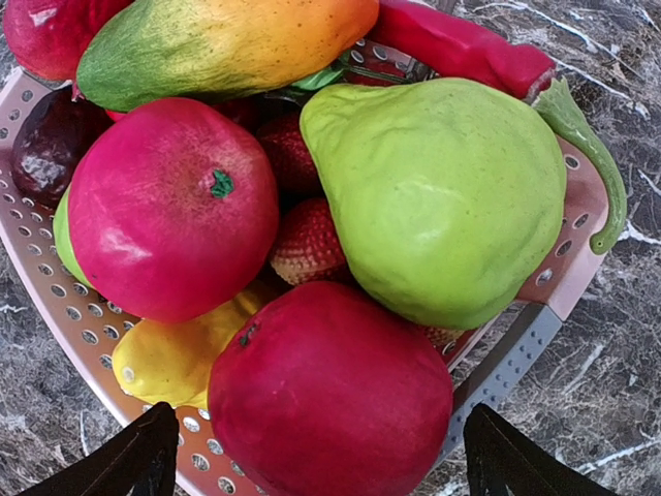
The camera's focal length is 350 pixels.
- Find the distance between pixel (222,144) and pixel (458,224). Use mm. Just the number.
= 70
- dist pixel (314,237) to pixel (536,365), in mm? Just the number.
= 162
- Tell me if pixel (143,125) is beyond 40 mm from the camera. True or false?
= true
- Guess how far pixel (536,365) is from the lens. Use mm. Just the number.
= 178
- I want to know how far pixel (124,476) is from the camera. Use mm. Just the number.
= 62
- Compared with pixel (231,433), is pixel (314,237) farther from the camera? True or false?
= true
